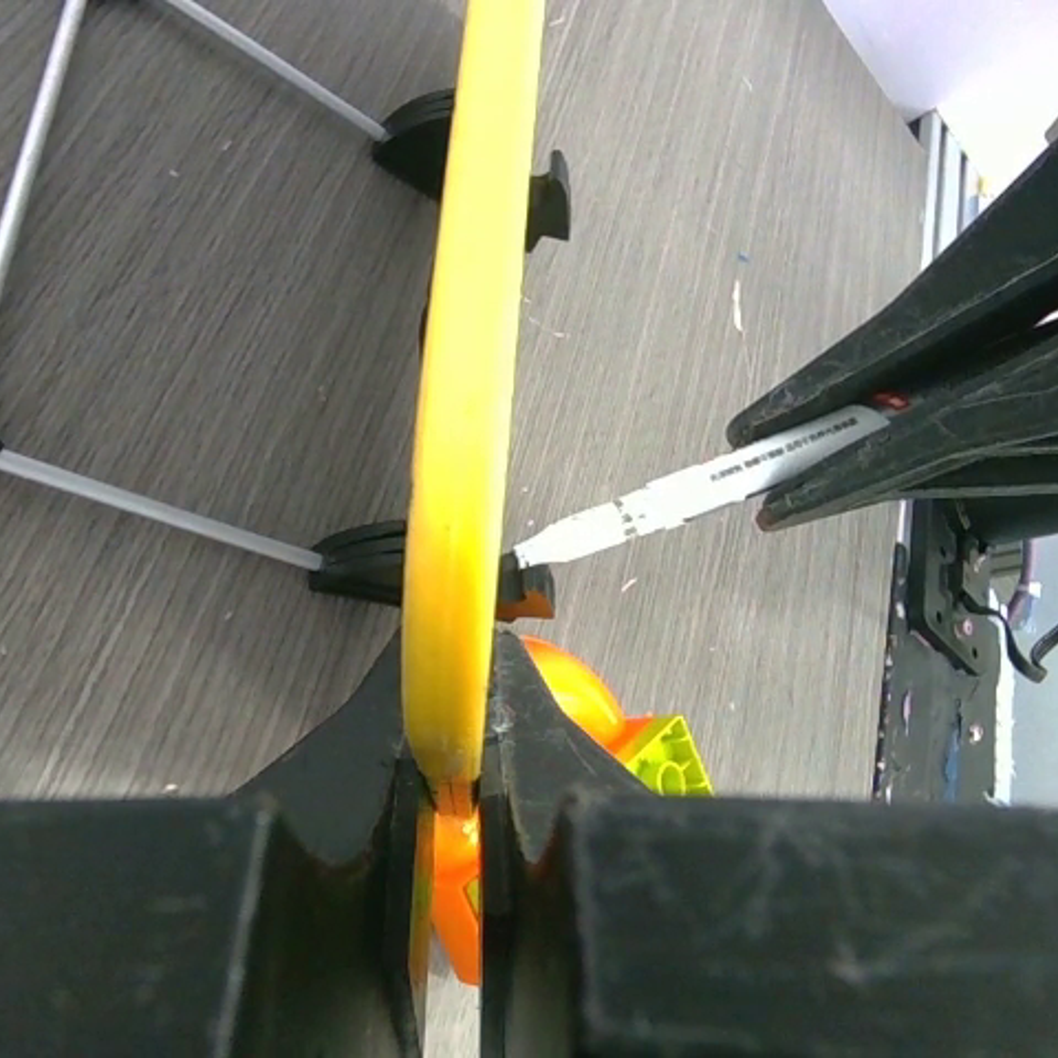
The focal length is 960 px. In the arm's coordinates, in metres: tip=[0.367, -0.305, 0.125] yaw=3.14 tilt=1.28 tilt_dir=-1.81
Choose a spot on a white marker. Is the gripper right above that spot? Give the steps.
White marker: pixel (737, 474)
Spot straight below the gripper: (181, 722)
Gap right in the picture ≈ 0.055 m
Gap up in the picture ≈ 0.038 m
Picture right, in the arm's axes = (cos(yaw), sin(yaw)) = (cos(3.14), sin(3.14)) = (-1.000, 0.002)
Picture up, in the arm's axes = (-sin(yaw), cos(yaw)) = (-0.002, -1.000)
Move = gap right · picture right + gap up · picture up = 0.055 · (-1.000, 0.002) + 0.038 · (-0.002, -1.000) = (-0.055, -0.038) m
Target = tip + move = (0.367, -0.305) + (-0.055, -0.038) = (0.312, -0.343) m
Length of the move = √((-0.055)² + (-0.038)²) = 0.067 m
Lined up (within 0.02 m)? 0.067 ≥ 0.02, so no
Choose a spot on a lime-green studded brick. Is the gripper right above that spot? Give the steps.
Lime-green studded brick: pixel (657, 754)
Spot straight below the gripper: (181, 722)
Gap right in the picture ≈ 0.144 m
Gap up in the picture ≈ -0.001 m
Picture right, in the arm's axes = (cos(yaw), sin(yaw)) = (cos(3.14), sin(3.14)) = (-1.000, 0.002)
Picture up, in the arm's axes = (-sin(yaw), cos(yaw)) = (-0.002, -1.000)
Move = gap right · picture right + gap up · picture up = 0.144 · (-1.000, 0.002) + (-0.001) · (-0.002, -1.000) = (-0.144, 0.001) m
Target = tip + move = (0.367, -0.305) + (-0.144, 0.001) = (0.223, -0.304) m
Length of the move = √((-0.144)² + 0.001²) = 0.144 m
Lined up (within 0.02 m)? 0.144 ≥ 0.02, so no
